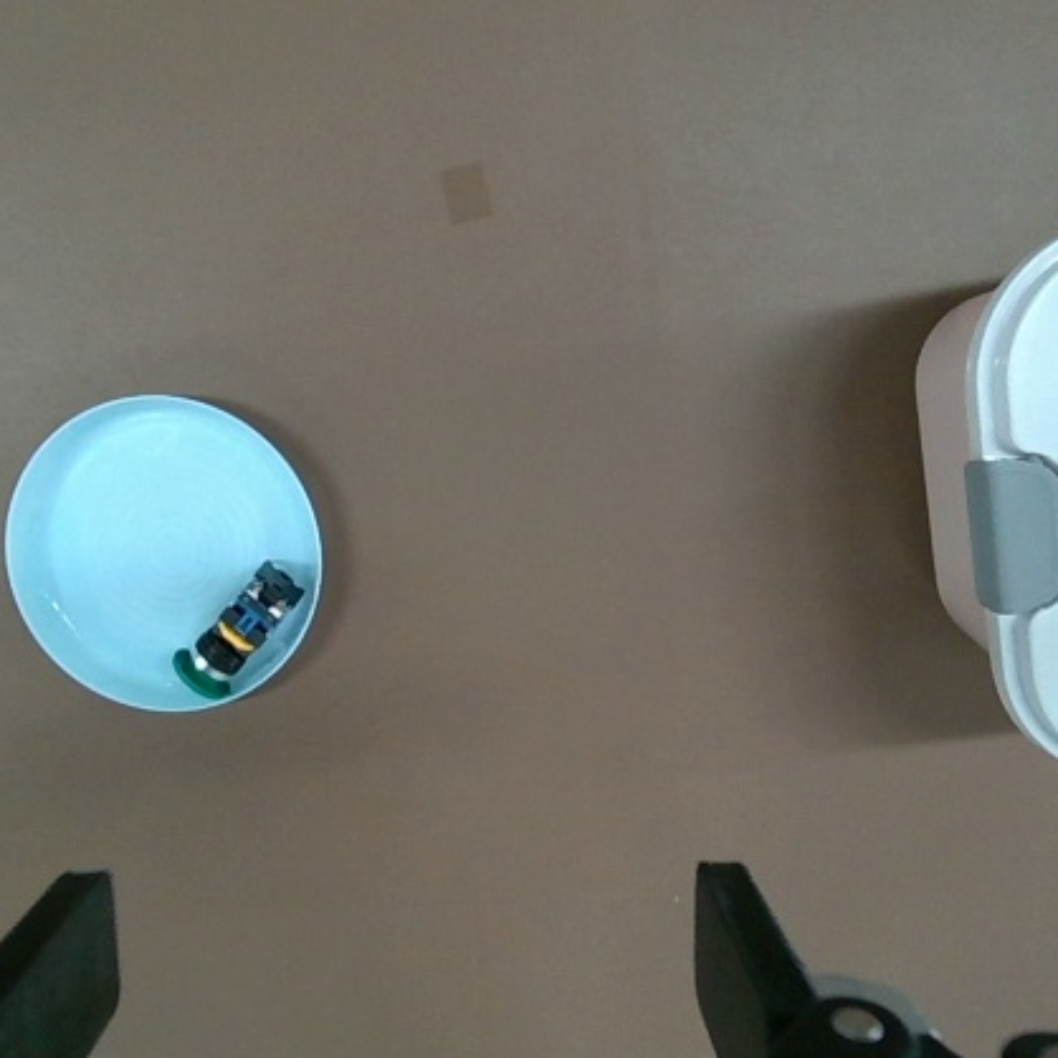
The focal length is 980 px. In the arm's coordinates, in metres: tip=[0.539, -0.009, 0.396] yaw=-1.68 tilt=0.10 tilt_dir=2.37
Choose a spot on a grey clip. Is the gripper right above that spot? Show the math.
Grey clip: pixel (1021, 537)
Where the gripper would land: (499, 502)
Offset right in the image ~ 0.220 m
Offset up in the image ~ 0.008 m, after correcting for the viewing angle (in raw pixels, the point is below the landing spot)
Image right, in the arm's axes = (cos(yaw), sin(yaw)) = (cos(-1.68), sin(-1.68)) = (-0.109, -0.994)
Image up, in the arm's axes = (-sin(yaw), cos(yaw)) = (0.994, -0.109)
Move = offset right * image right + offset up * image up = 0.220 * (-0.109, -0.994) + 0.008 * (0.994, -0.109) = (-0.016, -0.220) m
Goal = tip + move = (0.539, -0.009) + (-0.016, -0.220) = (0.523, -0.229) m
Length of the move = sqrt((-0.016)**2 + (-0.220)**2) = 0.221 m
Lined up (within 0.02 m)? 0.221 >= 0.02, so no
